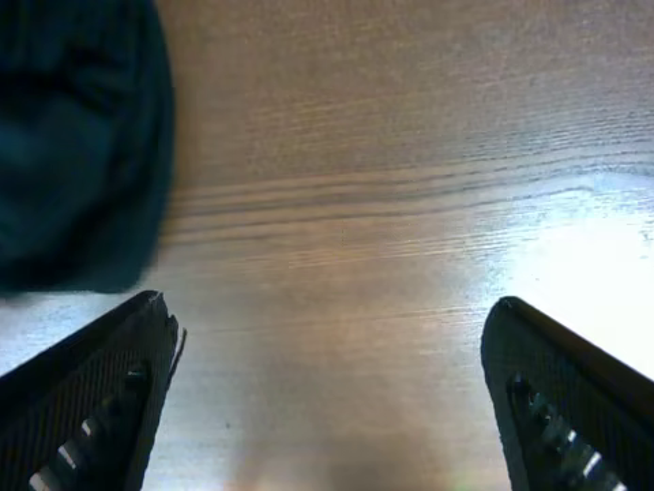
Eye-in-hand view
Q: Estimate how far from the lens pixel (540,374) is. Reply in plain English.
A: Pixel (540,374) sits 80 millimetres from the camera.
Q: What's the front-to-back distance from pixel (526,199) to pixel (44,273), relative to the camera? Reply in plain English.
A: Depth-wise, pixel (44,273) exceeds pixel (526,199) by 48 millimetres.
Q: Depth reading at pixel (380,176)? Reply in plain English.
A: The z-distance from the camera to pixel (380,176) is 261 millimetres.
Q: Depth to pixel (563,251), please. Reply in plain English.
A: Relative to the camera, pixel (563,251) sits at a depth of 270 millimetres.
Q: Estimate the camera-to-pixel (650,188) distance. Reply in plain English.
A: Measured from the camera, pixel (650,188) is 250 millimetres away.
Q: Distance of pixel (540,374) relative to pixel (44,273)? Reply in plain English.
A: The vector from pixel (44,273) to pixel (540,374) has a length of 327 millimetres.
